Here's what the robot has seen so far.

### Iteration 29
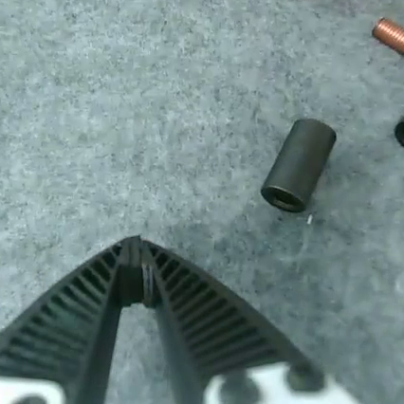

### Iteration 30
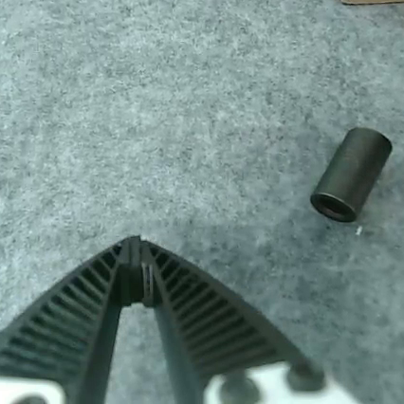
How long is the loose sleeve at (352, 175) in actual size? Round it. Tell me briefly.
Estimated 0.04 m.
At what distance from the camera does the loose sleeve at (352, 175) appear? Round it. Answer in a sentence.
It's about 0.16 m away.
